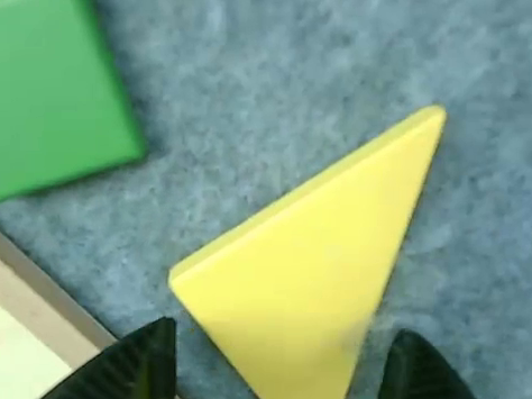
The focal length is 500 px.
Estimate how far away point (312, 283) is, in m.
0.116
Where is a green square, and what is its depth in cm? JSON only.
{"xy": [20, 81], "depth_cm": 9.7}
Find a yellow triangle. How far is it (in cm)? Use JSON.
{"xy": [306, 284], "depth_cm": 11.5}
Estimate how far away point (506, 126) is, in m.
0.109
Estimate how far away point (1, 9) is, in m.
0.092
